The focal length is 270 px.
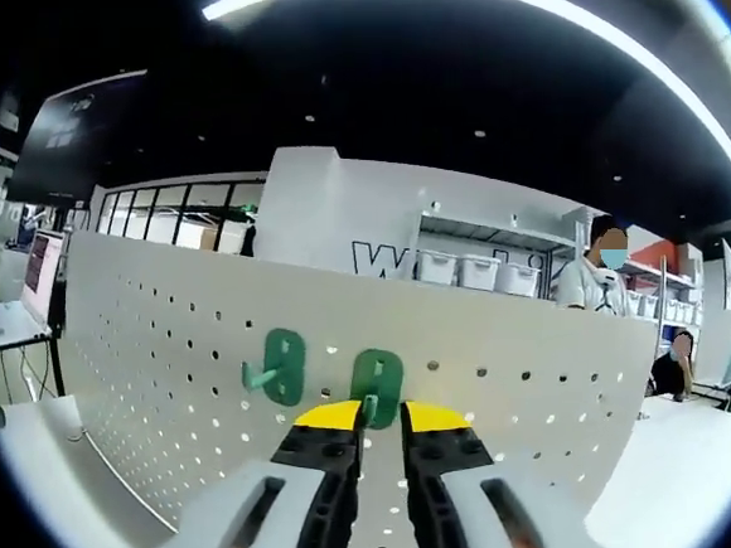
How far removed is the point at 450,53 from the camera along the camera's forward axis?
4.253 feet

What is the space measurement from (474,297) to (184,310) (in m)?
0.181

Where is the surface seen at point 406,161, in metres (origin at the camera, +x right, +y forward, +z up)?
(0.453, 2.794, 1.265)

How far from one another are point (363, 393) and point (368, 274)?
2.550 metres

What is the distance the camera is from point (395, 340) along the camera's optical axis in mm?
127

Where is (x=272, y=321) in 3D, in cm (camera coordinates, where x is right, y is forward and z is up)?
(-5.1, 13.9, -2.6)

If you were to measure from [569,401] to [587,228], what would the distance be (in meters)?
2.752

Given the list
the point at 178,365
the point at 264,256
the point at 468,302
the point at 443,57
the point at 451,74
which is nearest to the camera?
the point at 468,302

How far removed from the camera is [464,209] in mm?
2587

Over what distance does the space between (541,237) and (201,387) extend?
2.505 m

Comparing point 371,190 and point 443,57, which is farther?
point 371,190

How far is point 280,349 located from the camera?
5.34 inches

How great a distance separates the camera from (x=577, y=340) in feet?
0.358

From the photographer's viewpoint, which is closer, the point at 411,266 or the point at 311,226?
the point at 411,266

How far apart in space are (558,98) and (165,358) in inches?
97.07

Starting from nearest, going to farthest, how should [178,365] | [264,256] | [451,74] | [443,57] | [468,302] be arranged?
[468,302] → [178,365] → [443,57] → [451,74] → [264,256]

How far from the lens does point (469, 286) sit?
6.322ft

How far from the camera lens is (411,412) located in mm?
101

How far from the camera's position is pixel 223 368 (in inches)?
5.61

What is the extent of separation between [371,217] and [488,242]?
1228 mm

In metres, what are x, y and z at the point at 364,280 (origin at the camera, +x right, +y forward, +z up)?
(0.000, 0.132, -0.003)

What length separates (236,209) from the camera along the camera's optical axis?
3.603m

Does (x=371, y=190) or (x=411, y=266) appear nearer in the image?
(x=411, y=266)
